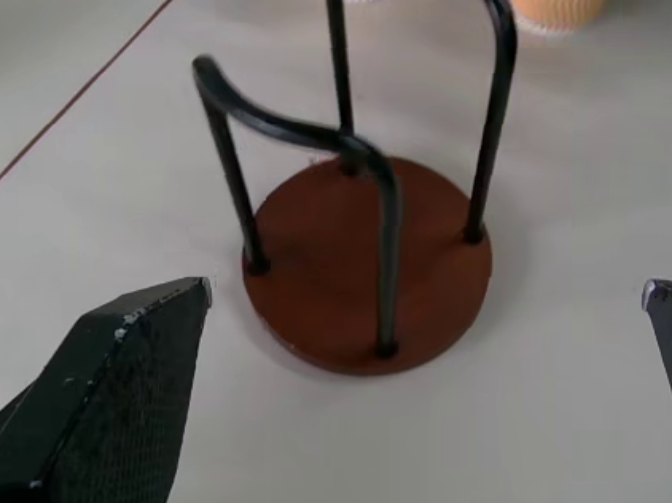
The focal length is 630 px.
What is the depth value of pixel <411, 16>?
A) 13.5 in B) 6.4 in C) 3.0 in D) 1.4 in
A
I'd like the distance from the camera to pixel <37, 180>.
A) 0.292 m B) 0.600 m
A
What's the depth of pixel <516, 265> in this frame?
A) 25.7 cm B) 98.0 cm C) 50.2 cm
A
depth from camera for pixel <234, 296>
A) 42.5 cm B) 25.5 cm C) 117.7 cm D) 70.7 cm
B
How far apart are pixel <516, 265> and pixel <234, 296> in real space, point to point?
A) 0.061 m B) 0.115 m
B
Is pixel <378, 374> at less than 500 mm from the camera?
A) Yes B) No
A
